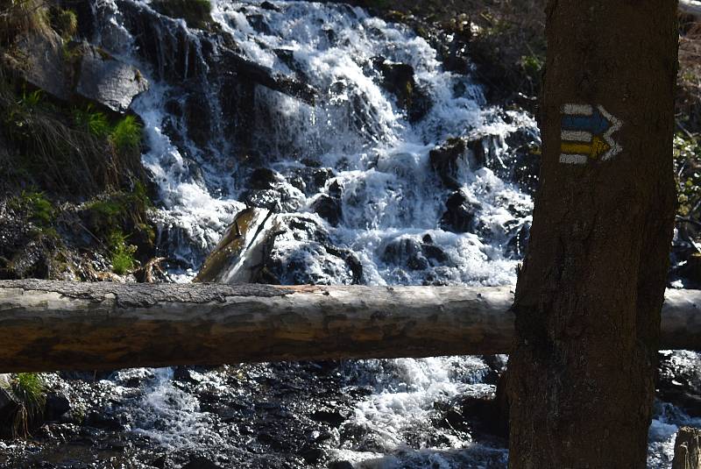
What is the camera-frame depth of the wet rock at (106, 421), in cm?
548.4
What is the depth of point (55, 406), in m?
5.46
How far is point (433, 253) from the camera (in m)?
8.95
